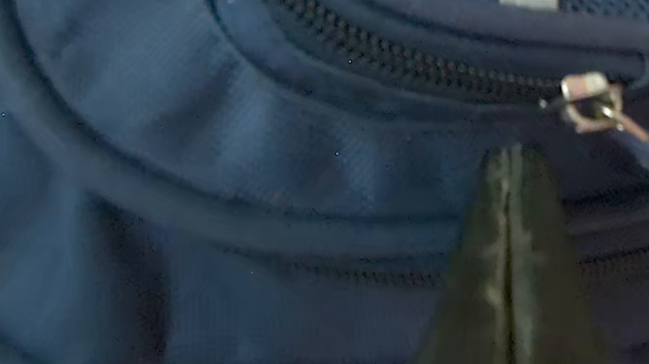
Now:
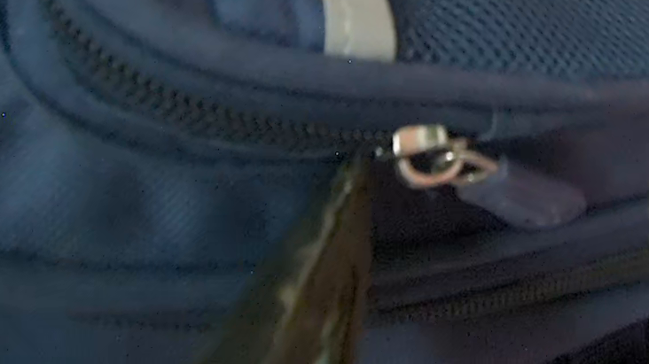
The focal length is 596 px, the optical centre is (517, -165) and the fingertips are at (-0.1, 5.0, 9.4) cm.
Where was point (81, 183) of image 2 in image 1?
[284, 137]
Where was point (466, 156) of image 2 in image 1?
[619, 108]
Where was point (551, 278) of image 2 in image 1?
out of view
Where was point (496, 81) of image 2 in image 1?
[648, 29]
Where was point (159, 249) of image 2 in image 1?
[350, 200]
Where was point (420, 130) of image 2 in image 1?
[584, 77]
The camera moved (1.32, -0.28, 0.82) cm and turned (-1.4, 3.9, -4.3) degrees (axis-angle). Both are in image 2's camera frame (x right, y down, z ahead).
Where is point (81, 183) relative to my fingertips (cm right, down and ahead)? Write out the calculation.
Same point in image 1: (284, 137)
Lens distortion: small
With the camera's turn undone = (284, 137) rotated by (1.4, -3.9, 4.3) degrees = (217, 108)
Parallax in x = 217 - 81 = 136 px
Pixels from centre = 217 - 517 = -300 px
Depth = (focal length * move right - pixels from centre * move ahead) / parallax = (596 * 1.32 - (-300) * 0.82) / 136 = (786.72 - (-246)) / 136 = 1032.72 / 136 = 7.6 cm
Right of the camera ~ -5.5 cm
Down from the camera ~ 4.2 cm
Offset = (right, down, depth) - fingertips = (-5.5, 4.2, 7.6) - (-0.1, 5.0, 9.4) = (-5.4, -0.8, -1.8) cm
Between the fingers? no
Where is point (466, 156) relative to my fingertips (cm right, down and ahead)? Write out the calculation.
Same point in image 1: (619, 108)
Lens distortion: small
With the camera's turn undone = (619, 108) rotated by (1.4, -3.9, 4.3) degrees = (557, 94)
Parallax in x = 557 - 466 = 91 px
Pixels from centre = 557 - 517 = 40 px
Depth = (focal length * move right - pixels from centre * move ahead) / parallax = (596 * 1.32 - 40 * 0.82) / 91 = (786.72 - 32.8) / 91 = 753.92 / 91 = 8.3 cm
Right of the camera ~ -0.7 cm
Down from the camera ~ 4.2 cm
Offset = (right, down, depth) - fingertips = (-0.7, 4.2, 8.3) - (-0.1, 5.0, 9.4) = (-0.6, -0.8, -1.1) cm
Between the fingers? maybe
